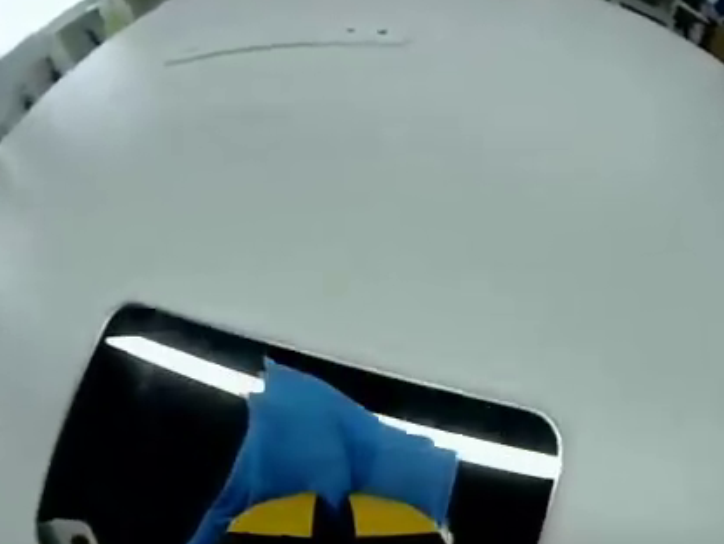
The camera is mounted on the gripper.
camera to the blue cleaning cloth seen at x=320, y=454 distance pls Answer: About 4.2 in from the camera.
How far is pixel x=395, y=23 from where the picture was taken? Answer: Its depth is about 13.8 in.
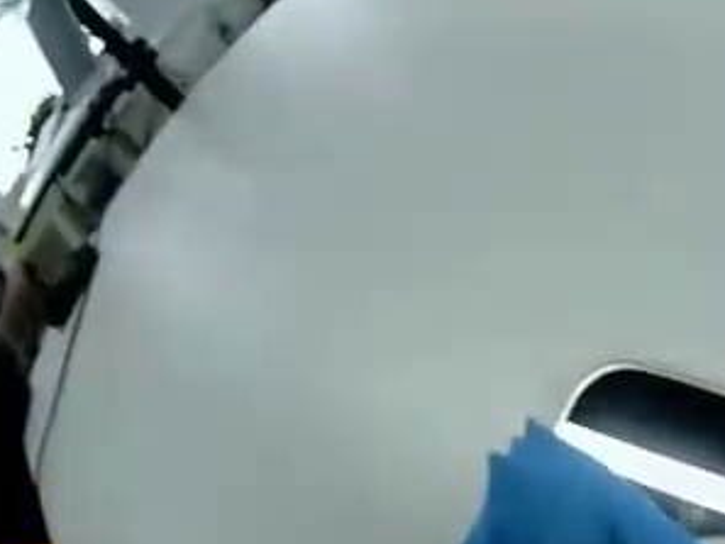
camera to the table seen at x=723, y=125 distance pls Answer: About 6.3 in from the camera.
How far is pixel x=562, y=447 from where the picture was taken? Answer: Its depth is about 4.4 in.
